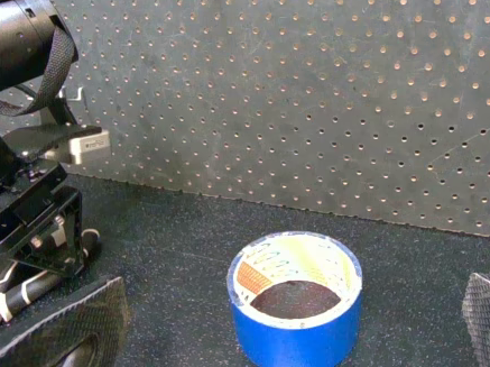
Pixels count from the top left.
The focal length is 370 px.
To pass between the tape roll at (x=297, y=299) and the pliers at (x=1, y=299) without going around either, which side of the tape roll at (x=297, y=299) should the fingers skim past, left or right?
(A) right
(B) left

(B) left

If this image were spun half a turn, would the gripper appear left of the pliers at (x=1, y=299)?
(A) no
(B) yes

(B) yes

